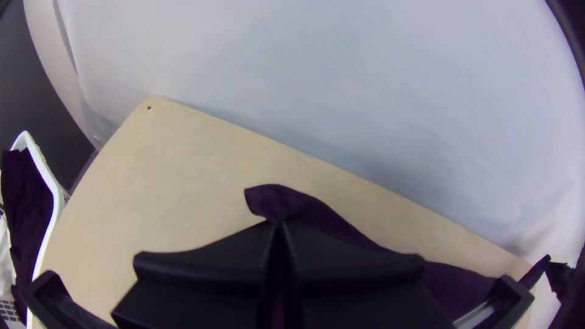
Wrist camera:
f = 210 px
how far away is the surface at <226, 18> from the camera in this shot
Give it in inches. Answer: The surface at <226, 18> sits 6.6 inches from the camera.
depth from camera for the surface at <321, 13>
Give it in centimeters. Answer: Relative to the camera, the surface at <321, 13> sits at a depth of 14.1 centimeters.
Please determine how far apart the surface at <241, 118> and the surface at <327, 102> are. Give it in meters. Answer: Between the surface at <241, 118> and the surface at <327, 102>, the distance is 0.121 meters.
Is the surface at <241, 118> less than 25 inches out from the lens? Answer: yes
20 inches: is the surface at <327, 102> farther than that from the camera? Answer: no
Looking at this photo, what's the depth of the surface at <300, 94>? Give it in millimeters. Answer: From where the picture was taken, the surface at <300, 94> is about 221 millimeters away.
